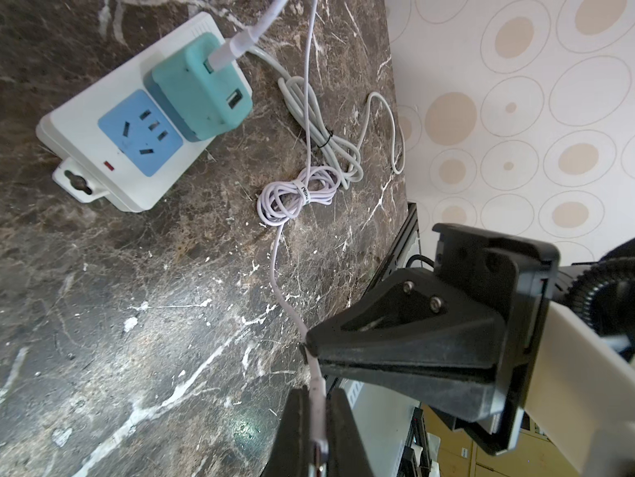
The alignment correction needed for the power strip at (x=69, y=128) in the gripper's frame is 117 mm to the left and 76 mm up.
To line the gripper up with the teal adapter at (x=202, y=91), it needs to move 58 mm to the left.
In the camera picture, the jaws need to travel toward the teal adapter at (x=202, y=91) by going up.
